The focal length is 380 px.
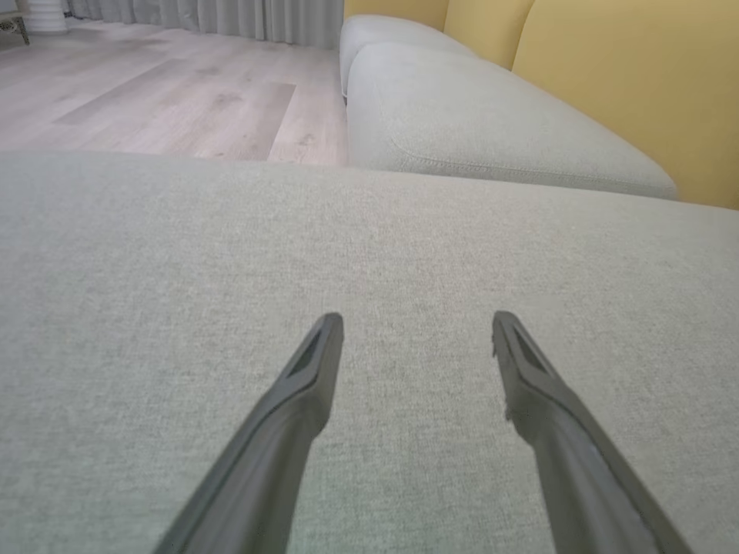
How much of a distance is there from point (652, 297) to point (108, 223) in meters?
0.357

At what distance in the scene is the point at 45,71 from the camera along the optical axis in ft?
5.966

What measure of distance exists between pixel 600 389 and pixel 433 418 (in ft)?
0.292

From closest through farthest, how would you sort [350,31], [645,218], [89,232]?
[89,232], [645,218], [350,31]

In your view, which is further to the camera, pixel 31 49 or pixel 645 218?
pixel 31 49

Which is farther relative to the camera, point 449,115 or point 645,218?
point 449,115

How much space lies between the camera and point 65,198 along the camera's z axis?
27.8 centimetres

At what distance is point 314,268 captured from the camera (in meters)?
0.228

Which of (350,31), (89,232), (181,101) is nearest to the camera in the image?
(89,232)

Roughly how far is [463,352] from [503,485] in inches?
2.51

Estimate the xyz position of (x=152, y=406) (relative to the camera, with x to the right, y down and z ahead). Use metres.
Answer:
(-0.085, 0.051, 0.155)

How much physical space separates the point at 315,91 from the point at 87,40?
1542mm

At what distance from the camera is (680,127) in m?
0.658

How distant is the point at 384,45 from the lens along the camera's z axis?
4.242ft

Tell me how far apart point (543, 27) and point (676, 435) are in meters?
1.458

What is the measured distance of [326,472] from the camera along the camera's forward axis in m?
0.139

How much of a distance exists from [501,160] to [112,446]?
1.844ft

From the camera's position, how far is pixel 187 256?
0.229 meters

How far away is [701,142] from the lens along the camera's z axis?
61.3 centimetres

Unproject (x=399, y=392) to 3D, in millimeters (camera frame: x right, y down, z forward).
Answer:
(13, 52, 165)

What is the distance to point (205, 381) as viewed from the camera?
0.165 meters

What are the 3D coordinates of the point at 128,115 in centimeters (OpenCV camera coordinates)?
(-87.6, -59.0, 147.9)

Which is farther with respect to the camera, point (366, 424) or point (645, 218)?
point (645, 218)
